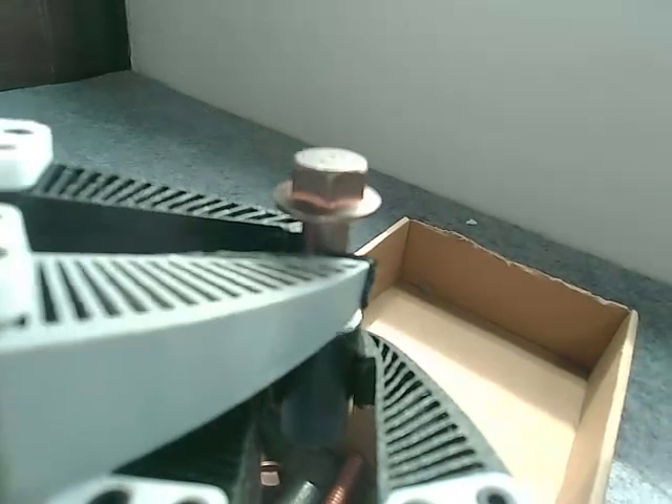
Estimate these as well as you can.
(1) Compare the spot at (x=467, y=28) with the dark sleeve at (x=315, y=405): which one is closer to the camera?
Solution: It looks like the dark sleeve at (x=315, y=405) is nearer.
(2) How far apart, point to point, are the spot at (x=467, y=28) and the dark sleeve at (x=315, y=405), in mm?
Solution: It's about 383 mm.
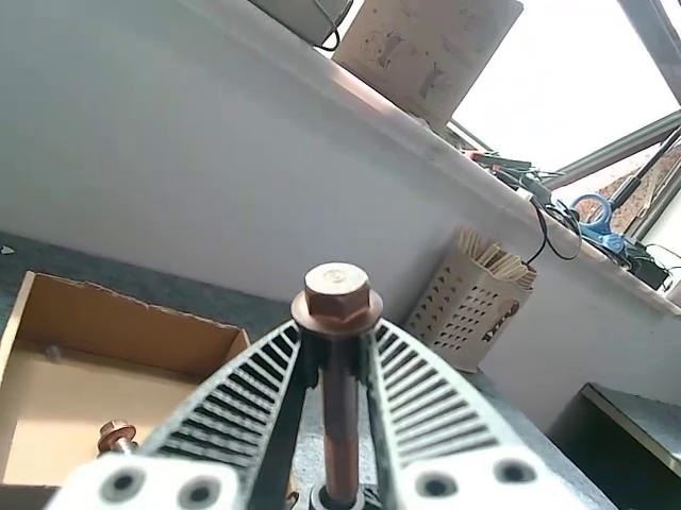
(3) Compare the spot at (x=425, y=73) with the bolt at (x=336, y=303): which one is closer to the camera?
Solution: It looks like the bolt at (x=336, y=303) is nearer.
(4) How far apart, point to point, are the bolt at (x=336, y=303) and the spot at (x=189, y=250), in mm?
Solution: It's about 406 mm.
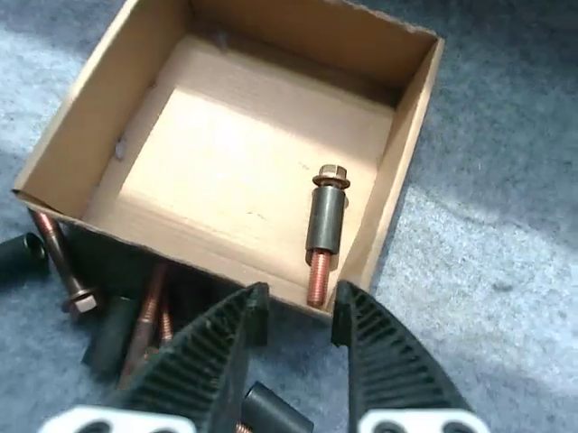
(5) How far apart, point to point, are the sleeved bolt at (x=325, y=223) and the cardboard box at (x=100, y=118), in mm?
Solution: It's about 124 mm.
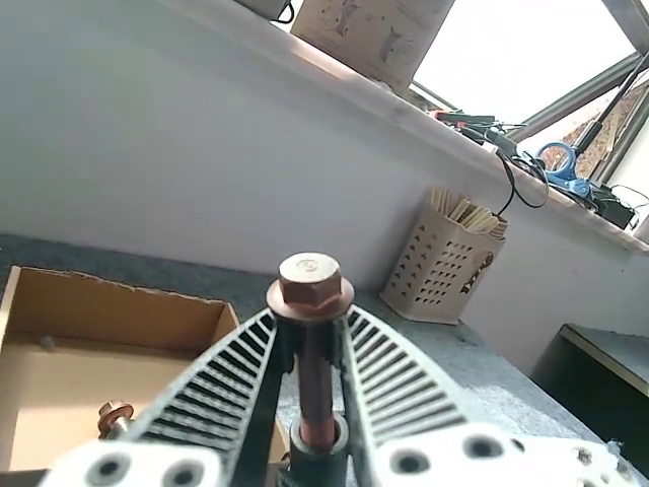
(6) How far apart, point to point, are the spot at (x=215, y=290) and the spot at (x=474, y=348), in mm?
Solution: It's about 397 mm.
